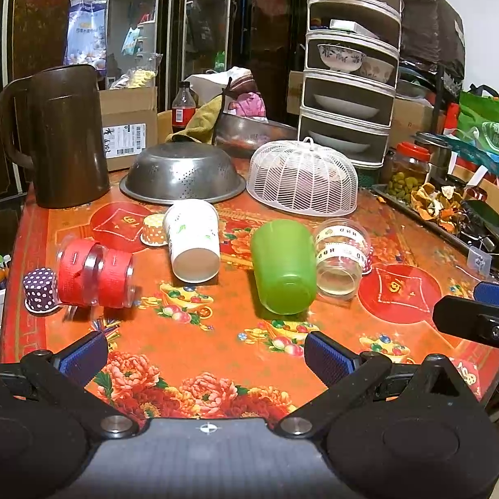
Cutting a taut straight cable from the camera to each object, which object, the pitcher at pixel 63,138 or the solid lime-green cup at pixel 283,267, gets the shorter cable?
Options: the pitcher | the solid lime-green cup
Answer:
the solid lime-green cup
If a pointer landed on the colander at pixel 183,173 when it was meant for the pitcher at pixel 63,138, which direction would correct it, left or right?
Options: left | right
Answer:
left
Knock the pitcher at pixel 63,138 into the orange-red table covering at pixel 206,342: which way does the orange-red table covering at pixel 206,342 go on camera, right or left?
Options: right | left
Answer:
right
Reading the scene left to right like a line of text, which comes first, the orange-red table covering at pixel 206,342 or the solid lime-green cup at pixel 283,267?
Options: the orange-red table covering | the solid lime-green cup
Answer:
the orange-red table covering
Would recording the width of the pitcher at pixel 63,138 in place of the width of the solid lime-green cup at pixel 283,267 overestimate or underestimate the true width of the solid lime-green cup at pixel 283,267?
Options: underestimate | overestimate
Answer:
overestimate
